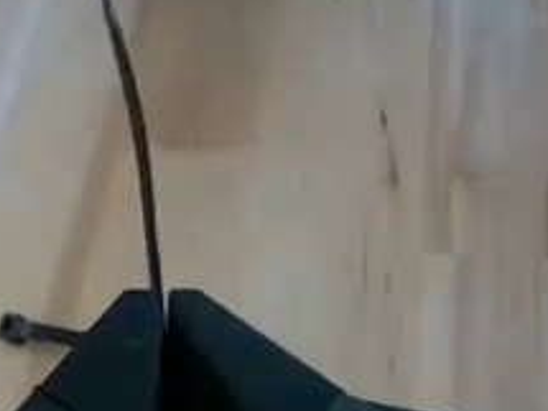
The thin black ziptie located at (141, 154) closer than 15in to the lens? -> yes
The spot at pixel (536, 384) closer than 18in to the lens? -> yes
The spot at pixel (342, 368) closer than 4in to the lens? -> no
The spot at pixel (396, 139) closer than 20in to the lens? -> yes
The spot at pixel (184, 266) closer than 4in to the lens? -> no
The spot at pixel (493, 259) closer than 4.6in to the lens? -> no
